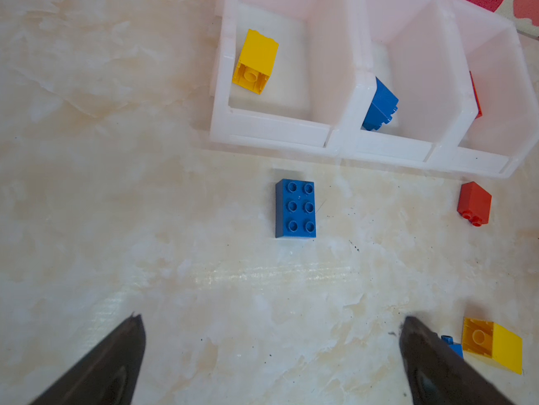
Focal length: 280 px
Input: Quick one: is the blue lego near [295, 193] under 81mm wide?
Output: Yes
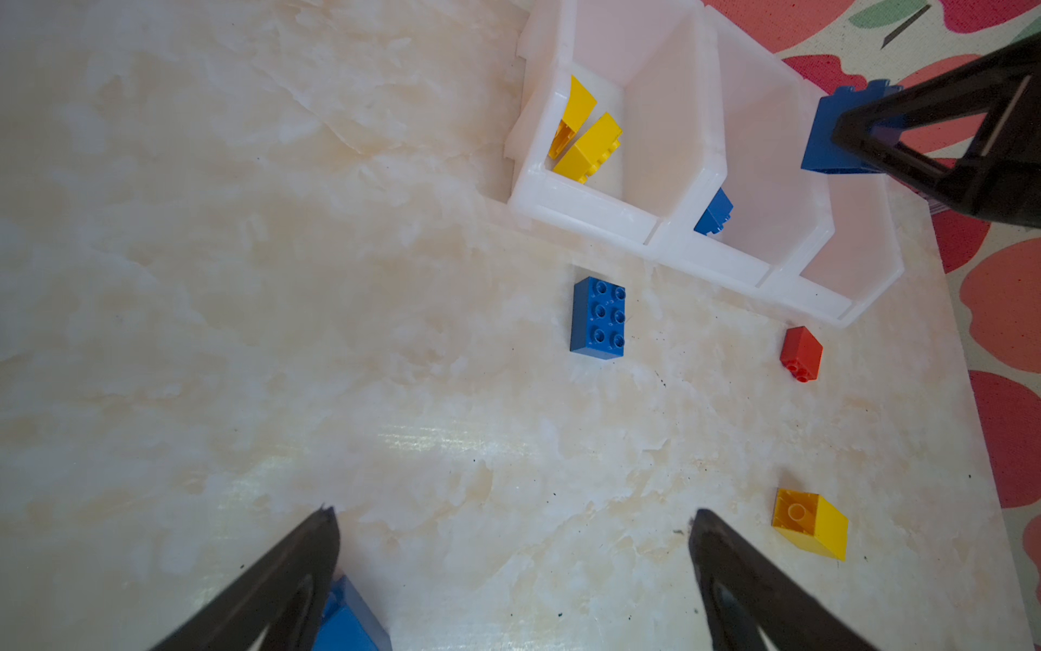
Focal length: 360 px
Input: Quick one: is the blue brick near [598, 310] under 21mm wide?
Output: No
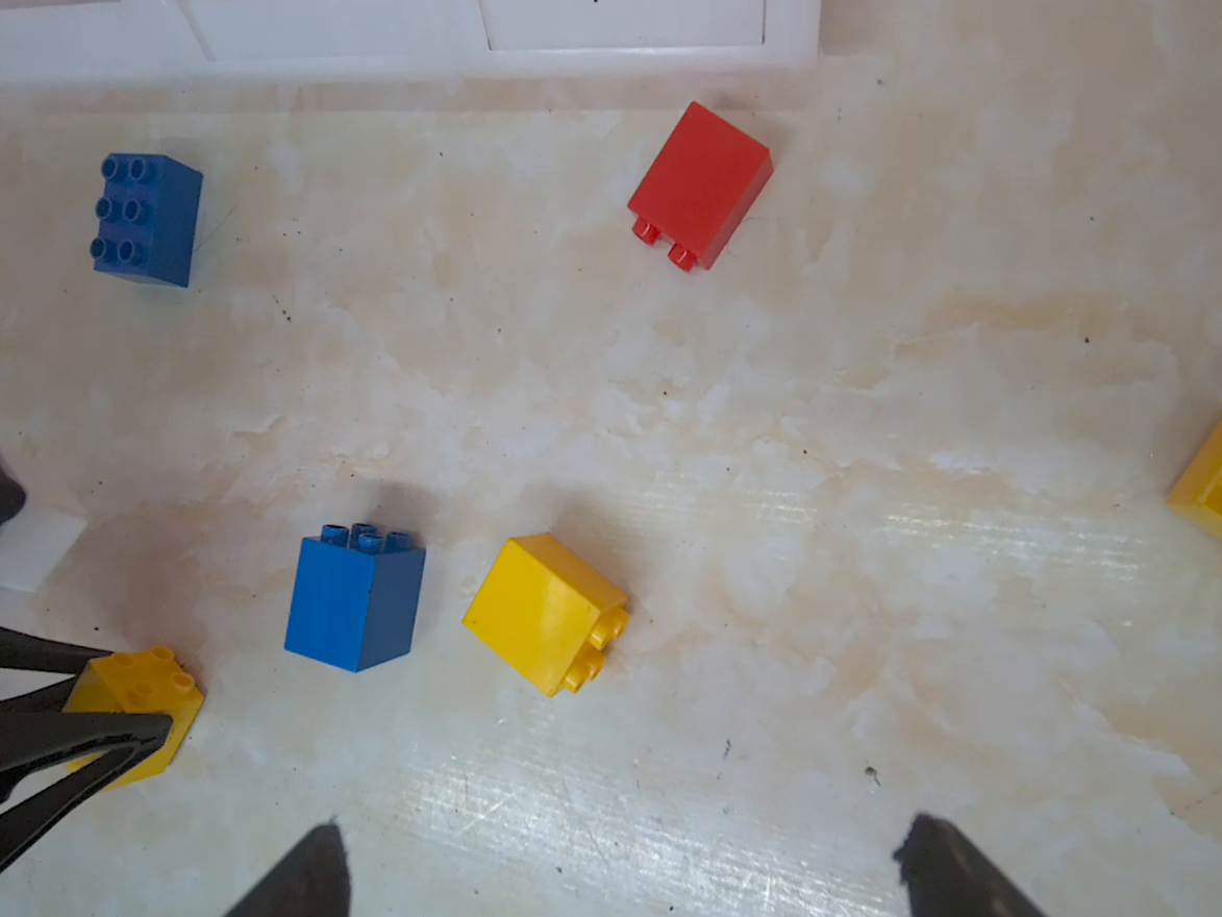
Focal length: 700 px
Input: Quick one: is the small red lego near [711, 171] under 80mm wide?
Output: Yes
